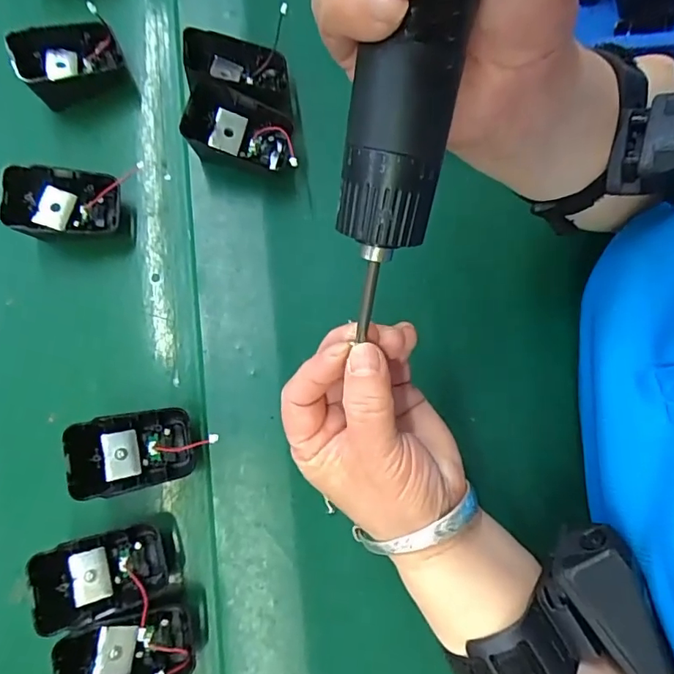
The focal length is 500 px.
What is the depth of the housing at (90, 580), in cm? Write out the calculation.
Endpoints: (32, 596), (166, 560)
Physical size ≈ 8.1 cm
Apparent size = √((166 − 32)² + (596 − 560)²) = 139 px
Distance = focal length × physical size / apparent size = 500 × 8.1 / 139 = 29.1 cm
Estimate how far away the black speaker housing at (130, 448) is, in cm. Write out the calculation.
Endpoints: (65, 460), (218, 438)
Physical size ≈ 9.3 cm
Apparent size = √((218 − 65)² + (460 − 438)²) = 155 px
Distance = focal length × physical size / apparent size = 500 × 9.3 / 155 = 30.0 cm
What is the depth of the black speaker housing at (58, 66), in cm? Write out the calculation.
Endpoints: (15, 75), (112, 32)
Physical size ≈ 7.5 cm
Apparent size = √((112 − 15)² + (75 − 32)²) = 106 px
Distance = focal length × physical size / apparent size = 500 × 7.5 / 106 = 35.4 cm
